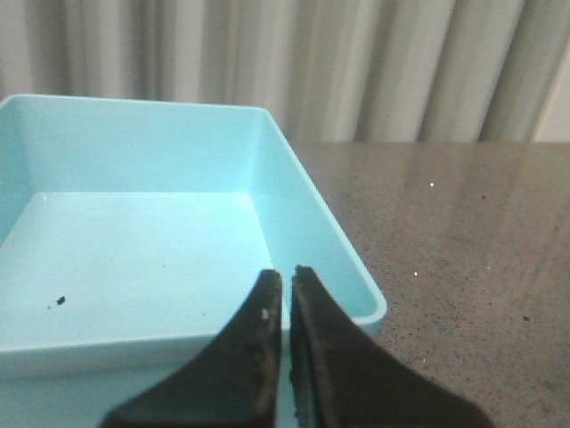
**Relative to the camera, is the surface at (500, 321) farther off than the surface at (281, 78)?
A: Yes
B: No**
B

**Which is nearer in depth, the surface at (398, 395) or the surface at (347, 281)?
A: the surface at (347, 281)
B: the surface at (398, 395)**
B

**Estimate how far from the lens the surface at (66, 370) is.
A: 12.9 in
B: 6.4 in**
B

